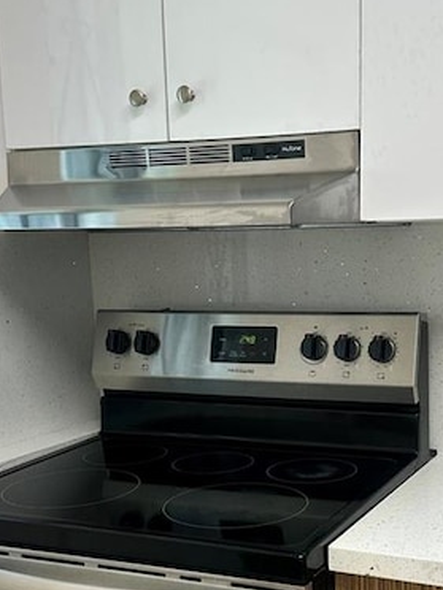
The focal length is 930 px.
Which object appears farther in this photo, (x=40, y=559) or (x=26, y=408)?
(x=26, y=408)

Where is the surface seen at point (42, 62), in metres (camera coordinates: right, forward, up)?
(-0.33, 1.83, 0.43)

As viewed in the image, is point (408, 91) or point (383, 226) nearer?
point (408, 91)

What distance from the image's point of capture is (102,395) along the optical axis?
2.14 meters

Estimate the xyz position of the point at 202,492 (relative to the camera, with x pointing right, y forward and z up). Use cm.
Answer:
(-3, 165, -35)

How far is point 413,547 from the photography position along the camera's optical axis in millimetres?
1281

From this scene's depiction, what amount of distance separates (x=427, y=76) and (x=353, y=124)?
14cm

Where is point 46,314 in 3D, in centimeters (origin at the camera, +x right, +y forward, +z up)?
(-38, 208, -5)

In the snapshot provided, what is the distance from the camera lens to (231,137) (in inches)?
65.0

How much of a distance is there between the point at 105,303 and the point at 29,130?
498mm

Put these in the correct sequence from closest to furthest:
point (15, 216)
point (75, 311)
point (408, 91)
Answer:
1. point (408, 91)
2. point (15, 216)
3. point (75, 311)

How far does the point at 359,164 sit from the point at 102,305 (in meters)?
0.88

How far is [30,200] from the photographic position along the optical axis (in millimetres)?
1825

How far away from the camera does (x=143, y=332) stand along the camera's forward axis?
2069 millimetres

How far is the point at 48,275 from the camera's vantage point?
2092 millimetres

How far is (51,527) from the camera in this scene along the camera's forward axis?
149 cm

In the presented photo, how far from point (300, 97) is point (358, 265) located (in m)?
0.43

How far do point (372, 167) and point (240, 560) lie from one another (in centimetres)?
67

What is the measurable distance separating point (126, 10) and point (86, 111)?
0.63 ft

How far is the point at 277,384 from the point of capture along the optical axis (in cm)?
191

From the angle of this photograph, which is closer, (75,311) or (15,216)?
(15,216)

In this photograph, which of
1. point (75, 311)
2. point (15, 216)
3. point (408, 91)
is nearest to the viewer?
point (408, 91)

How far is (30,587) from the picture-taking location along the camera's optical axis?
1506 millimetres
